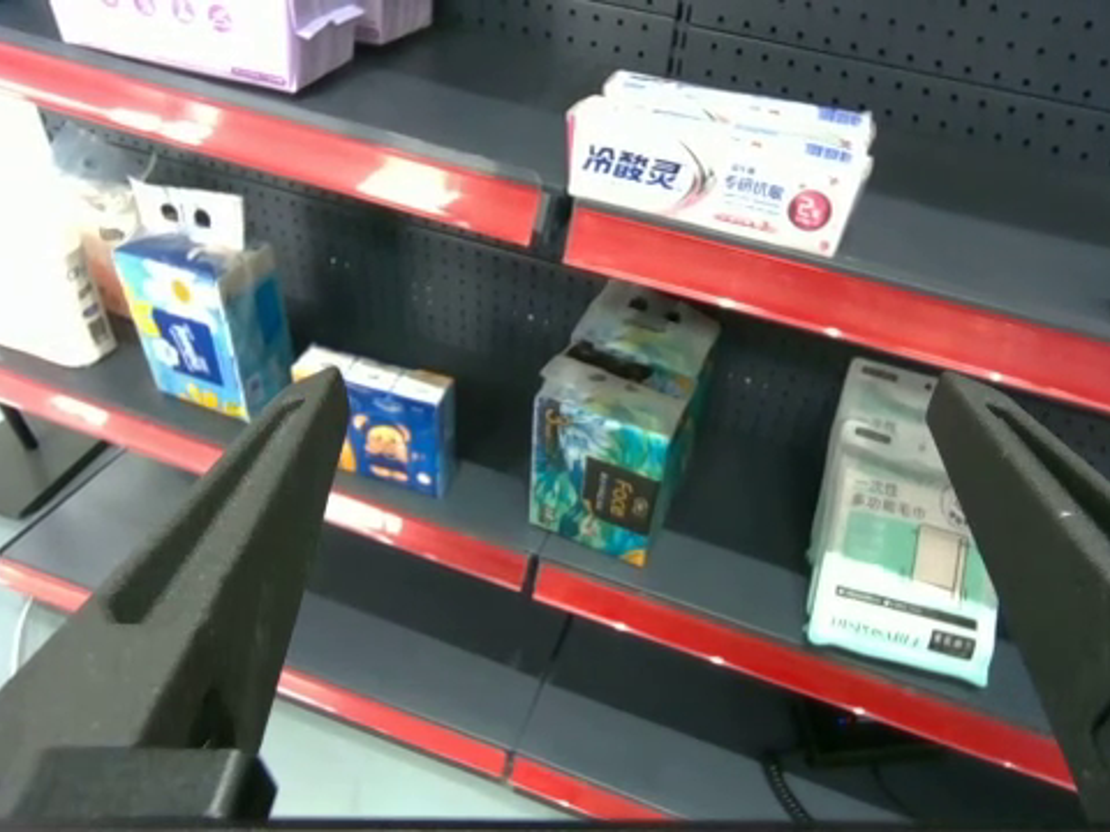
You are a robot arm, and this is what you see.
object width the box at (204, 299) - 149 mm
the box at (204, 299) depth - 755 mm
